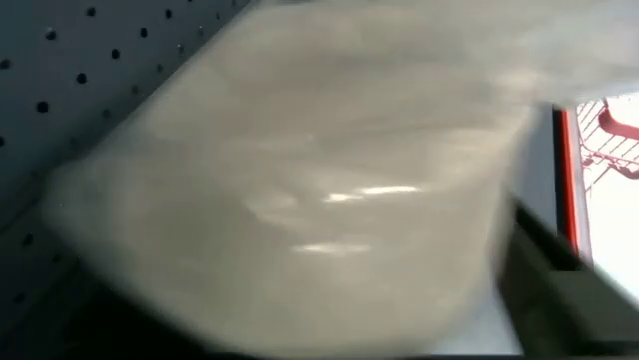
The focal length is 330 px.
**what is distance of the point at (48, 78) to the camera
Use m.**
0.171

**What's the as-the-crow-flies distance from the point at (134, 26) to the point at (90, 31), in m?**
0.030

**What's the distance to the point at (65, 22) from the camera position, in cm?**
17.7

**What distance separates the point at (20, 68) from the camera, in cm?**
16.0

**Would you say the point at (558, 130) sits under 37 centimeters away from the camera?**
Yes.

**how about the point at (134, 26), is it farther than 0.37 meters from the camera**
No.

